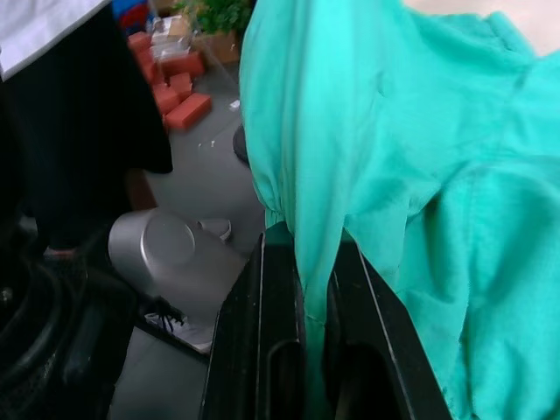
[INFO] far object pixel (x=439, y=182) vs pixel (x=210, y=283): pixel (x=210, y=283)
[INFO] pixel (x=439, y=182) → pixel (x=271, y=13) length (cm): 8.8
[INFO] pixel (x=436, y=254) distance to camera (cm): 11.6
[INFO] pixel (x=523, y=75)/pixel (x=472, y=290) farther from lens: pixel (x=523, y=75)
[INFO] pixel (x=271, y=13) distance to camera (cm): 9.5
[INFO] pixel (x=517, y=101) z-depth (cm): 18.7
